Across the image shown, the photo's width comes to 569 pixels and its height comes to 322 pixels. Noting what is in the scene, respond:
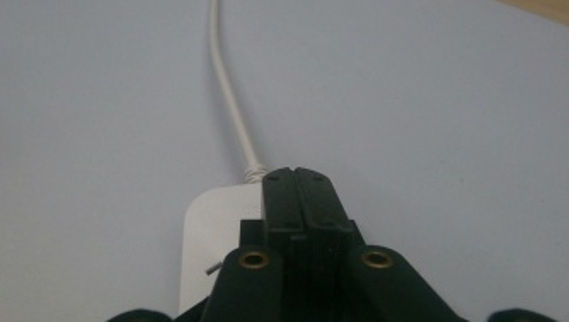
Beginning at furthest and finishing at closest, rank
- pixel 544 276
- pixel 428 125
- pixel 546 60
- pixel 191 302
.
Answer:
pixel 546 60, pixel 428 125, pixel 544 276, pixel 191 302

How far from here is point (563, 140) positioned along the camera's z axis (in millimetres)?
219

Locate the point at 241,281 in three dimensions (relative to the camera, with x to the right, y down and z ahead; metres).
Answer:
(-0.007, 0.020, 0.061)

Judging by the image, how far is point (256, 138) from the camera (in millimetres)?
224

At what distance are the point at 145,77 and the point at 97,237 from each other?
0.408ft

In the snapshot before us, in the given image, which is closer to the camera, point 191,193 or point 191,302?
point 191,302

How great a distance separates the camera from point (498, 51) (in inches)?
10.33

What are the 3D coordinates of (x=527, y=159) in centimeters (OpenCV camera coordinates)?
(13.2, -0.1, 21.3)

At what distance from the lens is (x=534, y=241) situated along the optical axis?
0.185m

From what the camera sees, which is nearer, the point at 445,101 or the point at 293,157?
the point at 293,157

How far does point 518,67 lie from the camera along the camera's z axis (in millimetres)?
253

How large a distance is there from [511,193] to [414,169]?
0.048 metres

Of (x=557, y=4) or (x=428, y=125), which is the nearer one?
(x=428, y=125)

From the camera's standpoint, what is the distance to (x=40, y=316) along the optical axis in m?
0.164

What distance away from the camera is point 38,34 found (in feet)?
0.968

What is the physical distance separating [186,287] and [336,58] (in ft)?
0.615

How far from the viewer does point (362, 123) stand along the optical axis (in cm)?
23.0

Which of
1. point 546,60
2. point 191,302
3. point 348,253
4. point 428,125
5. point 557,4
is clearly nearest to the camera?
point 348,253

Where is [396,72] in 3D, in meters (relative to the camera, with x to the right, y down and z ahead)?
(0.073, -0.058, 0.255)

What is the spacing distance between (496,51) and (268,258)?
0.259 metres

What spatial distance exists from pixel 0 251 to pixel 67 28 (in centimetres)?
20.1

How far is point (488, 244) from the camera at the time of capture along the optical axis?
0.605ft

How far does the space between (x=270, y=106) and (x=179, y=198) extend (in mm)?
83
